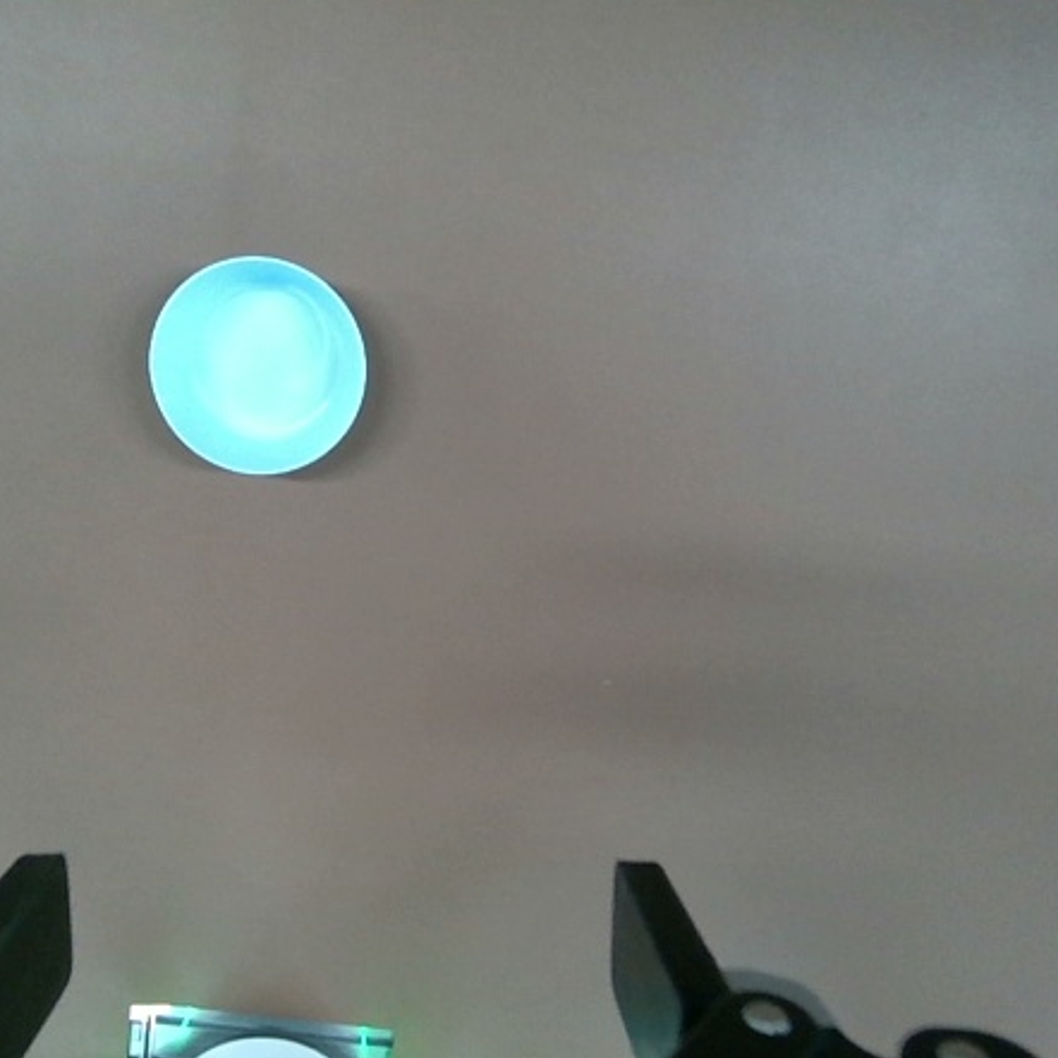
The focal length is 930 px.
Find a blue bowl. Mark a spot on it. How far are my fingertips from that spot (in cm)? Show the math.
Where the fingertips would meet: at (349, 882), depth ≈ 16.4 cm
Blue bowl: at (257, 362), depth ≈ 55.2 cm
Forward = object depth − fingertip depth = 55.2 − 16.4 = 38.8 cm
Right of the fingertips ≈ -8.1 cm
Down from the fingertips ≈ -16.8 cm
Total distance = √(forward² + right² + down²) = √(38.8² + (-8.1)² + (-16.8)²) = 43.0 cm
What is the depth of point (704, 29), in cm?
51.5
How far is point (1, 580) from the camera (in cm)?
58.3
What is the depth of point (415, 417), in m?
0.566
